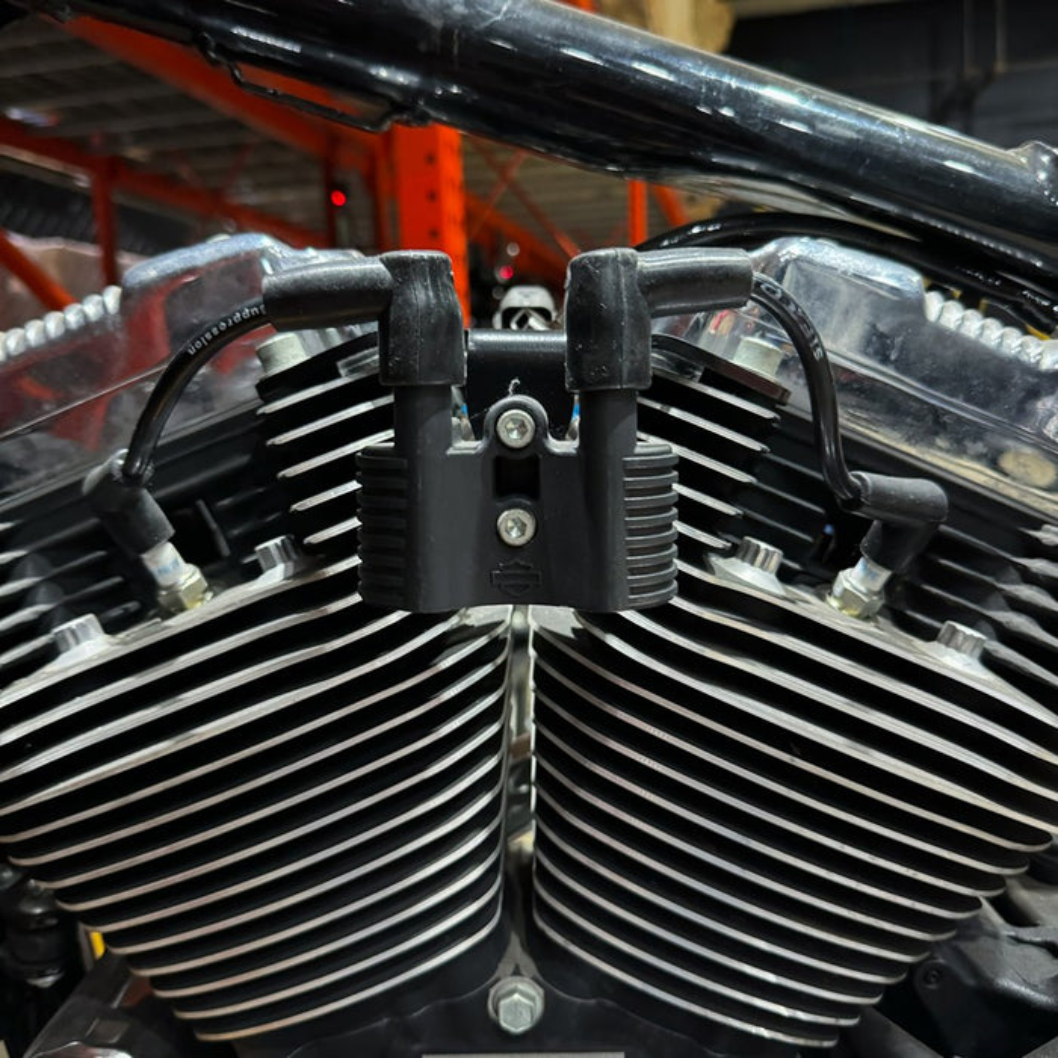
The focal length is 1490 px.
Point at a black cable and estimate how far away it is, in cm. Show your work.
Location: (829, 439)
Opposite edges: (756, 272), (913, 550)
Size in the image = √((913 − 756)² + (550 − 272)²) = 319 px
Real size ≈ 11.0 cm
Depth = focal length × real size / size in the image = 1490 × 11.0 / 319 = 51.4 cm
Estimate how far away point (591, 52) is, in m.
0.53
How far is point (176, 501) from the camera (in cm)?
57.1
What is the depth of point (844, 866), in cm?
53.3
